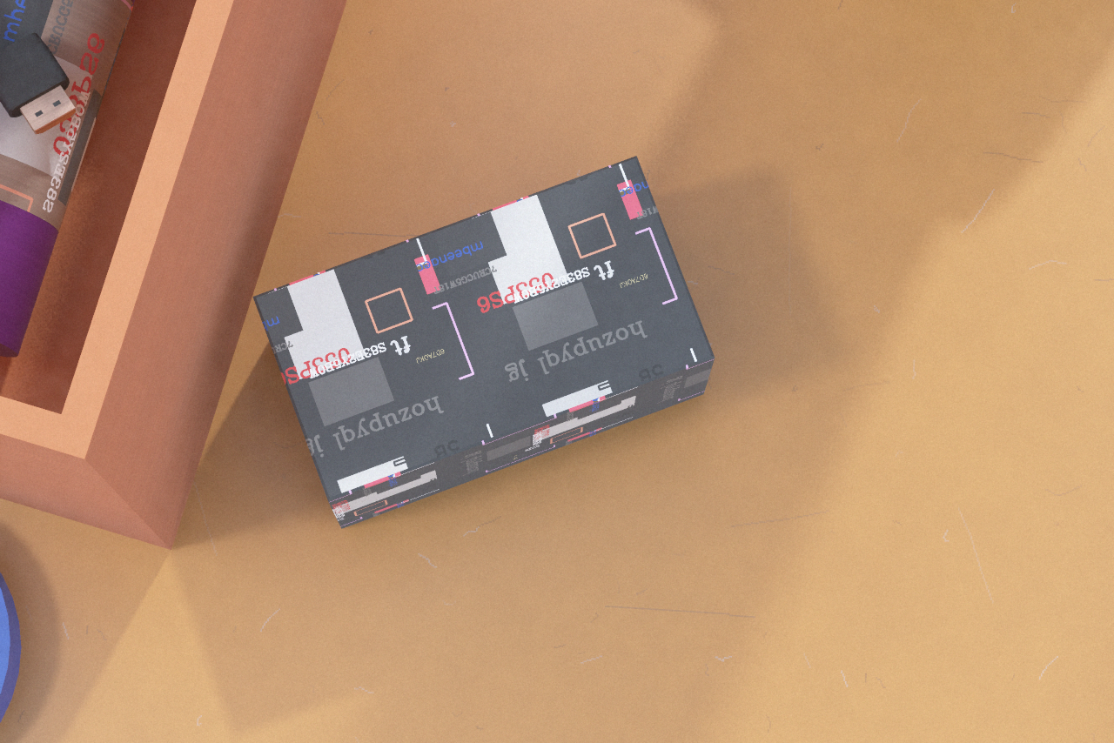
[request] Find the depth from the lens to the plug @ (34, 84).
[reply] The depth is 42.8 inches.
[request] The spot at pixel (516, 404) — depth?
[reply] It's about 42.1 inches away.
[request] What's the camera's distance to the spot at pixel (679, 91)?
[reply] That's 45.7 inches.
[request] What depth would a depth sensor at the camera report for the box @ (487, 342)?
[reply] Depth: 42.2 inches.
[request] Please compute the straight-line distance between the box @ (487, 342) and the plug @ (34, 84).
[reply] Close to 6.1 inches.
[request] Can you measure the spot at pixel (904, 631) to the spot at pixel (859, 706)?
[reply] Best guess: 1.1 inches.
